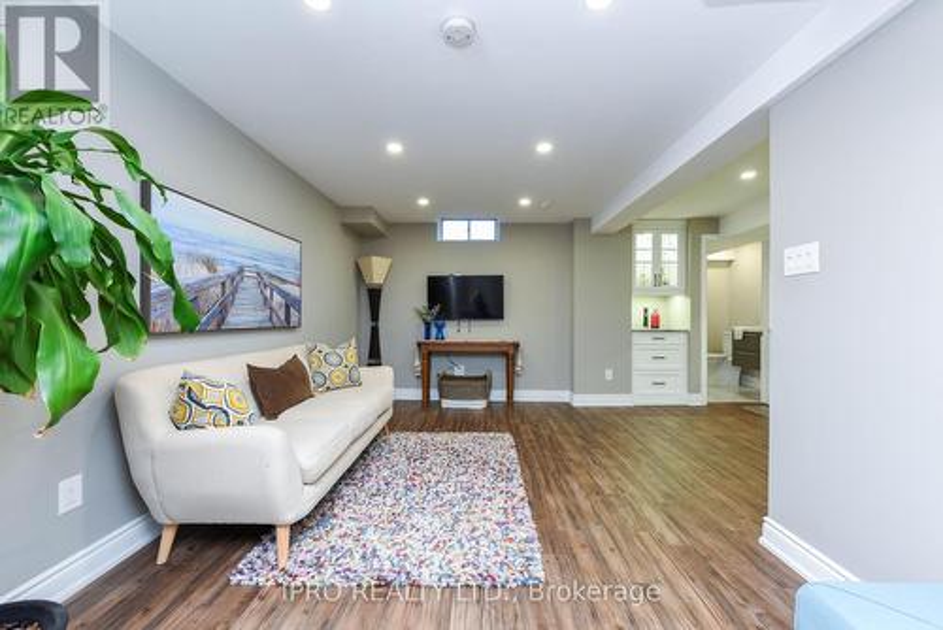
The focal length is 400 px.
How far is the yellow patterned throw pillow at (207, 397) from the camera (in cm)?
181.0
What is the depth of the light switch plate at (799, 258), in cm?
174.6
